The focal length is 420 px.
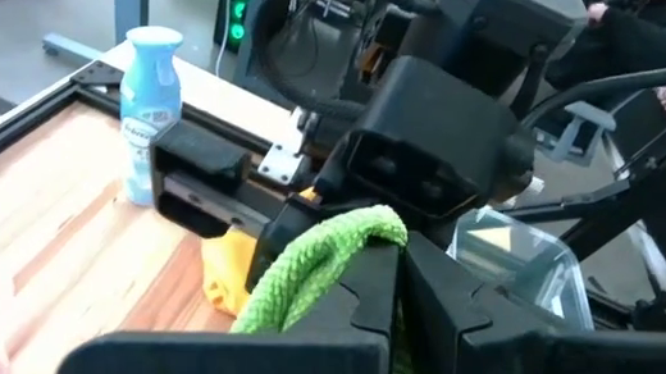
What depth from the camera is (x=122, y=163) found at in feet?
1.90

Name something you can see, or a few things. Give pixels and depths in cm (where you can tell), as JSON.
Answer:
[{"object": "wooden table", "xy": [39, 241], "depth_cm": 47.9}, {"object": "clear basket", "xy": [521, 260]}, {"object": "green towel", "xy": [322, 265], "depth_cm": 9.6}, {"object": "blue-capped bottle", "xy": [149, 108], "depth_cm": 43.2}, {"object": "orange towel", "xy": [228, 272]}]

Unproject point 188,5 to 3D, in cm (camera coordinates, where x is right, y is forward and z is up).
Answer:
(-81.3, 238.9, 103.0)

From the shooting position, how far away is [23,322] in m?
0.43

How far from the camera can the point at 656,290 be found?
2.13 m

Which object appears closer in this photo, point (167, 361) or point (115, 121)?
point (167, 361)

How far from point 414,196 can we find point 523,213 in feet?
1.44

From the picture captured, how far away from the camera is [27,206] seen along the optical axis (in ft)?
1.64

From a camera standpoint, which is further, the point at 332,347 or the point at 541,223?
the point at 541,223

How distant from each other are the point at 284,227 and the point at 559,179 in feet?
9.01

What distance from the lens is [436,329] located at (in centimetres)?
7.0

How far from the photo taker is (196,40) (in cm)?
219.6

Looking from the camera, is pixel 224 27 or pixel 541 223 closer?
pixel 541 223

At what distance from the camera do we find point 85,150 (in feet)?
1.88

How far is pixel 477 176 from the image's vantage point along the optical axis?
13.0 centimetres

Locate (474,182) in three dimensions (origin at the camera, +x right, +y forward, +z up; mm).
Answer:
(46, 131, 1)

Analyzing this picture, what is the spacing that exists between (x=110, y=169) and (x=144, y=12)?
51.15 inches

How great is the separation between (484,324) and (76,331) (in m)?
0.48
